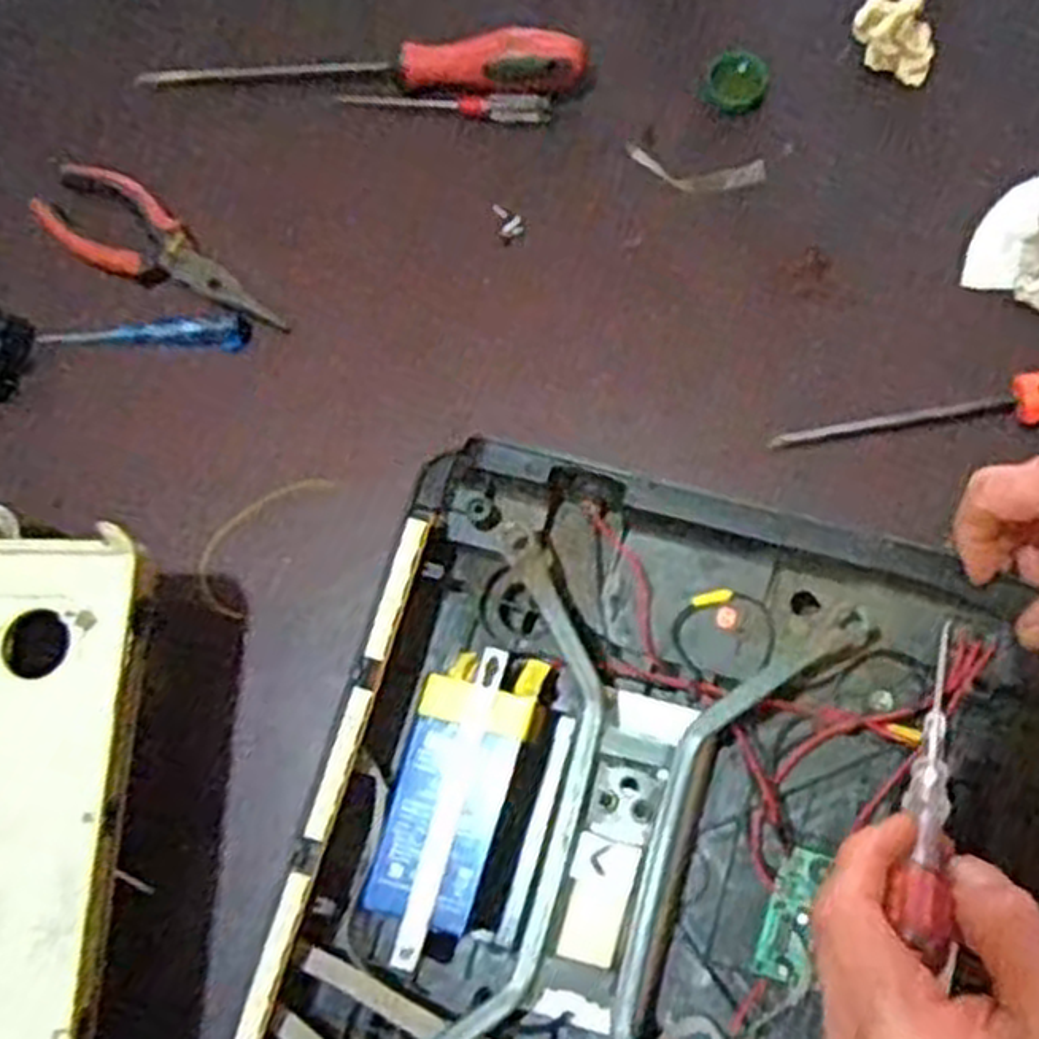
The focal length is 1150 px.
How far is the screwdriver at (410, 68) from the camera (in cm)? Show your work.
Edges: (138, 74), (583, 83)
Physical span across the view ~ 24.7 cm
Apparent span = sqrt((583 - 138)**2 + (83 - 74)**2) = 445 px
Distance = focal length * physical span / apparent span = 1150 * 24.7 / 445 = 63.8 cm
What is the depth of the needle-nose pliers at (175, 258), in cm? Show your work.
Edges: (29, 202), (289, 331)
Physical span across the view ~ 15.5 cm
Apparent span = sqrt((289 - 29)**2 + (331 - 202)**2) = 290 px
Distance = focal length * physical span / apparent span = 1150 * 15.5 / 290 = 61.5 cm
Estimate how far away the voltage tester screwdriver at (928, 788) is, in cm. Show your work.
Edges: (945, 621), (947, 976)
Physical span across the view ~ 13.3 cm
Apparent span = sqrt((947 - 945)**2 + (976 - 621)**2) = 355 px
Distance = focal length * physical span / apparent span = 1150 * 13.3 / 355 = 43.1 cm
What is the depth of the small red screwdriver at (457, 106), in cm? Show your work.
Edges: (338, 102), (551, 102)
Physical span across the view ~ 11.9 cm
Apparent span = 551 - 338 = 213 px
Distance = focal length * physical span / apparent span = 1150 * 11.9 / 213 = 64.2 cm
